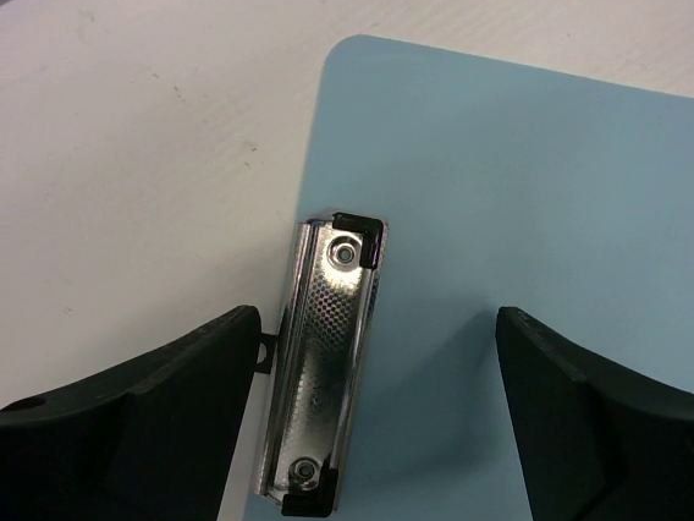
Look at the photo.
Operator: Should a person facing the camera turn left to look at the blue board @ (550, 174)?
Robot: yes
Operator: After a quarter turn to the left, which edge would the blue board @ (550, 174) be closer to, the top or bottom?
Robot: top
